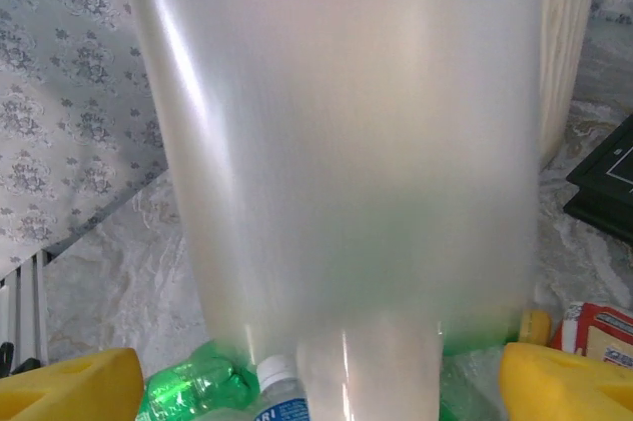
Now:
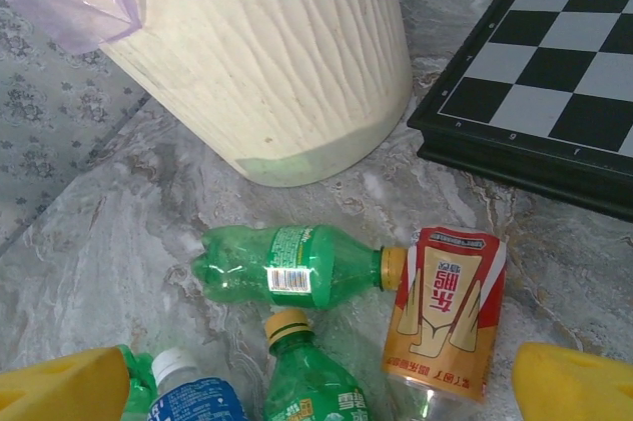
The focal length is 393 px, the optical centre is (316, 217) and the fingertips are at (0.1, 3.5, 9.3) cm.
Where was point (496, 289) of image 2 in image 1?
out of view
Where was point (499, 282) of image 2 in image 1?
out of view
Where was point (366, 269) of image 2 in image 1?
[498, 326]
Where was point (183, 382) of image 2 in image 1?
[294, 396]
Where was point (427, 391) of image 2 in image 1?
out of view
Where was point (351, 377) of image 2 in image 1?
out of view
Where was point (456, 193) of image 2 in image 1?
[608, 262]
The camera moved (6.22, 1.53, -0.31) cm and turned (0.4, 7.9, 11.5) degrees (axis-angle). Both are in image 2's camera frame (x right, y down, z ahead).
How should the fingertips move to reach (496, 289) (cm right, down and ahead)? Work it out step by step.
Same point in image 1: out of view, so can't triangulate
Depth by eye ≈ 21.2 cm
Right of the camera = (x − centre x) × depth ÷ focal length = (496 − 316) × 21.2 ÷ 393 = 9.7 cm
Down from the camera = (y − centre y) × depth ÷ focal length = (289 − 217) × 21.2 ÷ 393 = 3.9 cm
Offset = (right, down, depth) − fingertips = (9.7, 3.9, 21.2) − (0.1, 3.5, 9.3) = (9.6, 0.4, 11.9) cm
If I closed now, would that point be between the fingertips? no
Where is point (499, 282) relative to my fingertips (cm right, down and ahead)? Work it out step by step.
Same point in image 1: out of view, so can't triangulate
Depth by eye ≈ 21.5 cm
Right of the camera = (x − centre x) × depth ÷ focal length = (499 − 316) × 21.5 ÷ 393 = 10.0 cm
Down from the camera = (y − centre y) × depth ÷ focal length = (282 − 217) × 21.5 ÷ 393 = 3.6 cm
Offset = (right, down, depth) − fingertips = (10.0, 3.6, 21.5) − (0.1, 3.5, 9.3) = (9.9, 0.1, 12.2) cm
If I closed now, would that point be between the fingertips? no
